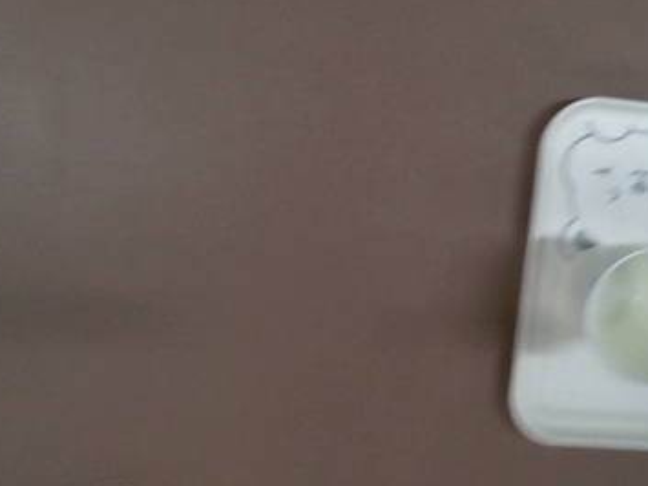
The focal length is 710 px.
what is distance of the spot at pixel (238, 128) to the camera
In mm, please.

432 mm.

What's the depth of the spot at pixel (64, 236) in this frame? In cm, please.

44.3 cm.

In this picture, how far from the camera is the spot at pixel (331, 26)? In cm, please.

42.4 cm.

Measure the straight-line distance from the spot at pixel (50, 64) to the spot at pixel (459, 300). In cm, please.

28.2 cm.

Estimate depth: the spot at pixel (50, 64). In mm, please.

431 mm.

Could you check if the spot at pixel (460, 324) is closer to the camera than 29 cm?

No.

